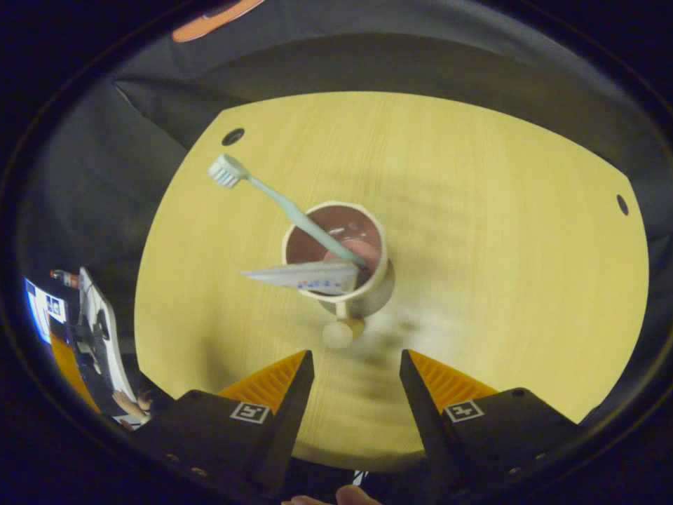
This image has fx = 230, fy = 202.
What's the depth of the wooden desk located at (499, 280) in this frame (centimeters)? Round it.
about 22 centimeters
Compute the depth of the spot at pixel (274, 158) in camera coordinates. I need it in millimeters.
about 338 millimeters
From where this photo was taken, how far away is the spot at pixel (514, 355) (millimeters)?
about 188 millimeters
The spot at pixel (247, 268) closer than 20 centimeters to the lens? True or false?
false
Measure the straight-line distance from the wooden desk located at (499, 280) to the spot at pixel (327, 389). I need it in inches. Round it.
about 10 inches
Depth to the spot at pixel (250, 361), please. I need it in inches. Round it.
about 10 inches
